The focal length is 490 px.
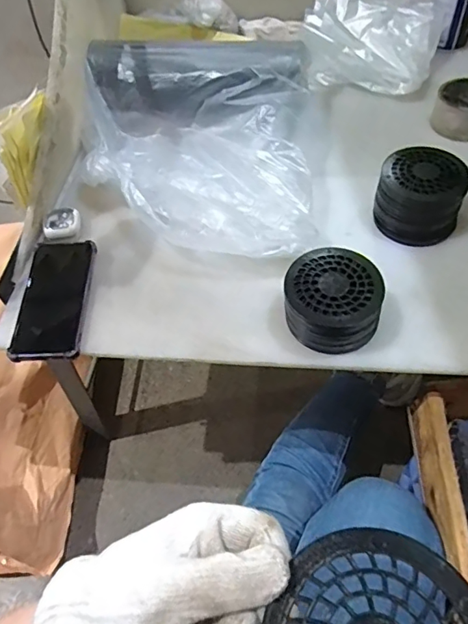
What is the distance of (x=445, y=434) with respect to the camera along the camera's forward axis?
20.49 inches

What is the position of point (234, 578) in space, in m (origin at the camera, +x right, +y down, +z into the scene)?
(0.000, 0.121, 0.221)

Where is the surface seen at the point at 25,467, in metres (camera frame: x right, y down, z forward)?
(-0.316, 0.235, 0.735)

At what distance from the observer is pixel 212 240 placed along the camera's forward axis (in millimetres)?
585

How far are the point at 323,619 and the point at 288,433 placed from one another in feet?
1.574

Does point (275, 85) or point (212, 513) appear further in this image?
point (275, 85)

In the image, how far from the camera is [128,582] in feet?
0.765

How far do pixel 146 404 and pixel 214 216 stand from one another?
0.443m

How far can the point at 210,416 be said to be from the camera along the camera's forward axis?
0.880 meters

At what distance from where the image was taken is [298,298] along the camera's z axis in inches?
18.94

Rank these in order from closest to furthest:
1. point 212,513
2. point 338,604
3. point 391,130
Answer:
point 338,604
point 212,513
point 391,130

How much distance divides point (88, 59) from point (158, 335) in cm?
41.9

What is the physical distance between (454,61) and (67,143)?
2.051 feet

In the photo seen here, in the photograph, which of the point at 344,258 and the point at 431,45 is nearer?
the point at 344,258

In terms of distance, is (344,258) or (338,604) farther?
(344,258)

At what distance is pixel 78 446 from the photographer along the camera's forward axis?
0.797 metres

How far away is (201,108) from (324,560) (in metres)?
0.595

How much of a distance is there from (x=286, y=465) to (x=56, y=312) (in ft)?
1.293

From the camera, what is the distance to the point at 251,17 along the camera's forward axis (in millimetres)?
833

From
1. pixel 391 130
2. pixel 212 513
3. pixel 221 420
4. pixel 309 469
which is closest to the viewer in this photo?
pixel 212 513

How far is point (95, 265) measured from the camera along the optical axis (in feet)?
1.901

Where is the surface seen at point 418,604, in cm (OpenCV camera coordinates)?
(8.2, 13.0, 21.5)

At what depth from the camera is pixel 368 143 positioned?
2.333ft
